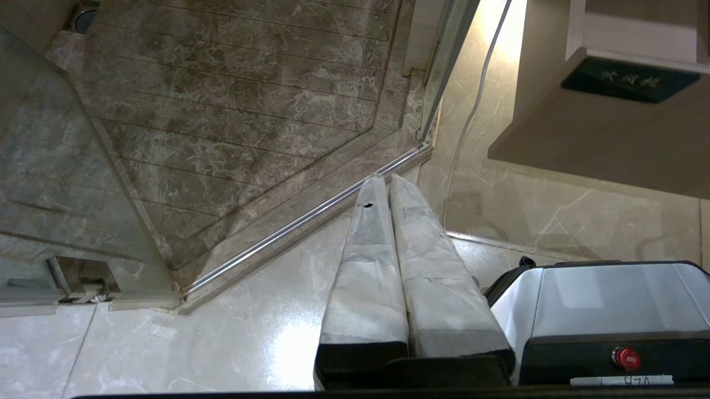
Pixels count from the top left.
Taking depth into account, what's the distance between pixel <193, 172> and pixel <527, 343> in inches? Tell me briefly.
Looks like 24.6 inches.
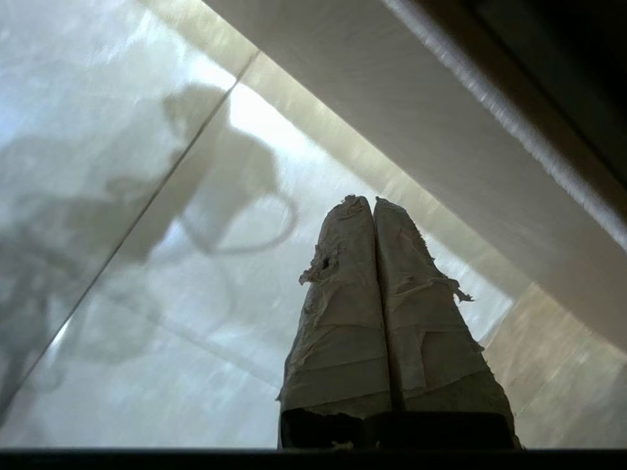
Taking depth into account, what's the distance between pixel <109, 127> and pixel <99, 369> in inches? Tell me briefly.
Looks like 12.1 inches.
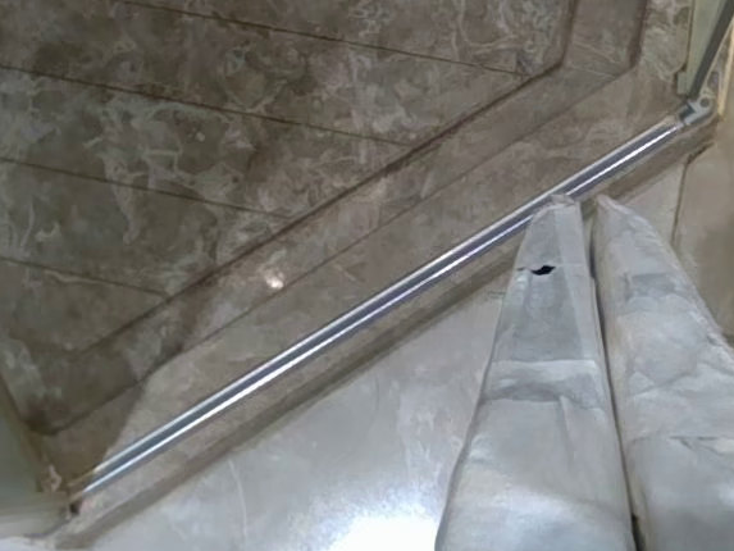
Taking depth into account, what's the distance between pixel <4, 456> and pixel <542, 48> in inches? Tell me briefly.
Looks like 18.3 inches.
